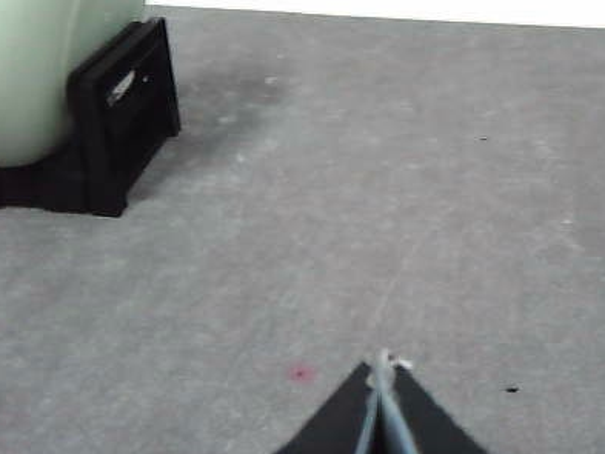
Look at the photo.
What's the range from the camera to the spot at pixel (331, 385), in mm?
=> It's 287 mm away.
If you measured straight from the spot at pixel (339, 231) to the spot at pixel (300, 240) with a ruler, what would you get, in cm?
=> ~2.3 cm
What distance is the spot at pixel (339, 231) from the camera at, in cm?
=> 38.5 cm or so.
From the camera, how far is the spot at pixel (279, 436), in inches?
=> The spot at pixel (279, 436) sits about 10.5 in away.
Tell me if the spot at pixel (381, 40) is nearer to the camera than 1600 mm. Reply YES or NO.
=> YES.
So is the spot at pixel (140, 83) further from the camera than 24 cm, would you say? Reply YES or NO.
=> YES.
